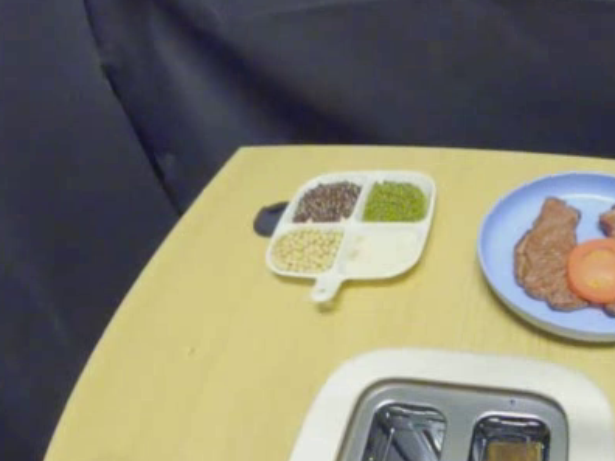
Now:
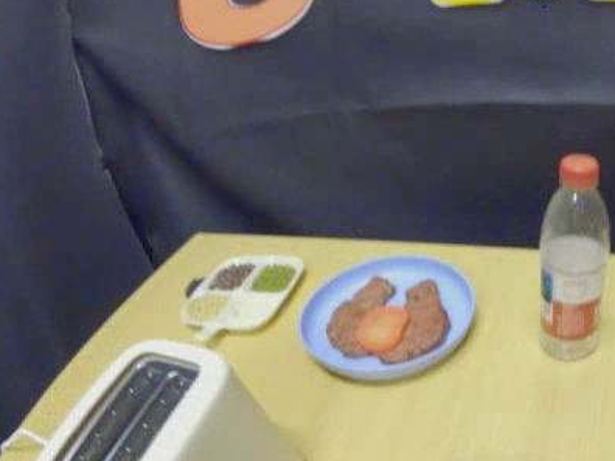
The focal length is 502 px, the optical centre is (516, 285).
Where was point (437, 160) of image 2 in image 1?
[580, 61]
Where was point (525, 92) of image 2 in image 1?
out of view
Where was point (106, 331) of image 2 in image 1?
[141, 294]
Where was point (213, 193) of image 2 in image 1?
[256, 93]
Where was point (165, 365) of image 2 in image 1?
[451, 393]
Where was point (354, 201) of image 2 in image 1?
[464, 104]
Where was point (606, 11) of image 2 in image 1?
out of view
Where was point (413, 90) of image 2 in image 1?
out of view
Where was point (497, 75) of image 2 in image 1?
out of view
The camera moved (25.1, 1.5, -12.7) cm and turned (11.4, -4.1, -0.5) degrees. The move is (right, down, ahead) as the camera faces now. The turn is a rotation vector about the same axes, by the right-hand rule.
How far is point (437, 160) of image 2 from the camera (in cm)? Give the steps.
In image 1: (580, 61)
Lens distortion: too large to triangulate
Depth ≈ 75.5 cm
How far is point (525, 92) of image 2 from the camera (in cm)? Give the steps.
In image 1: out of view, so can't triangulate
Depth ≈ 67.5 cm
